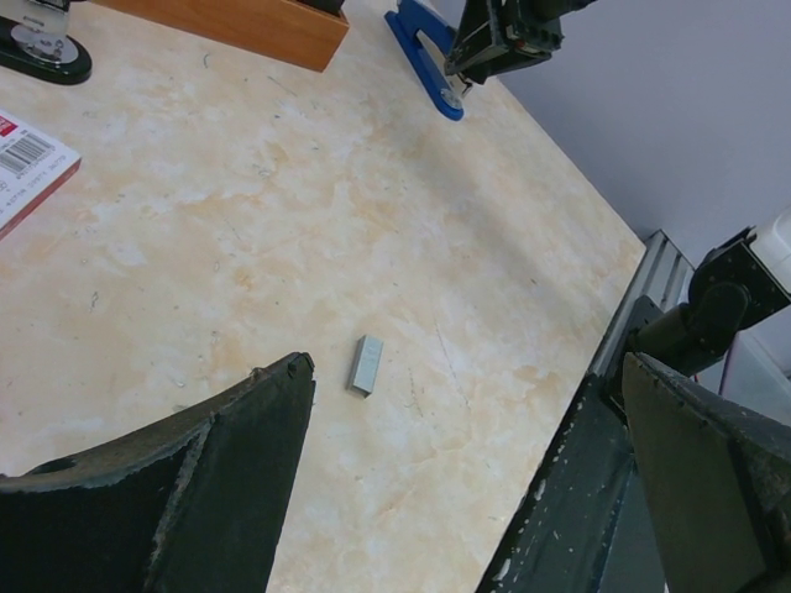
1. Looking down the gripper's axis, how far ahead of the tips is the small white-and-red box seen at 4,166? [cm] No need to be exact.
11 centimeters
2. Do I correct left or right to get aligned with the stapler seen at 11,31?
left
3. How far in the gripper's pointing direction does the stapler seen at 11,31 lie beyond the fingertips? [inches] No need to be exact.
8 inches
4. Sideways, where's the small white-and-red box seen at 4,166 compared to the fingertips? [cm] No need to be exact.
20 centimeters left
